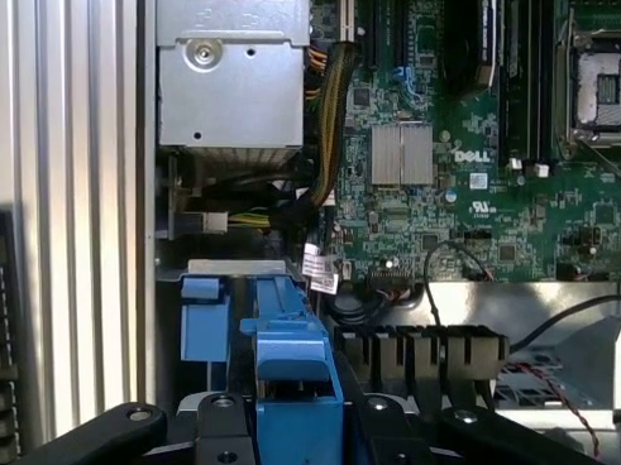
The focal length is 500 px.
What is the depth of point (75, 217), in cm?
38.9
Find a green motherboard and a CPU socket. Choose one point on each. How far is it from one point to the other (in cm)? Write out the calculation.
Green motherboard: at (576, 220), depth ≈ 36.9 cm
CPU socket: at (607, 75), depth ≈ 36.4 cm
Gap across the image ≈ 11.0 cm
Depth gap = 36.9 - 36.4 = 0.5 cm
Distance = √(gap across the image² + depth gap²) = √(11.0² + 0.5²) = 11.0 cm
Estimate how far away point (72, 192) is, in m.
0.39
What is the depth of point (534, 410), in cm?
29.2
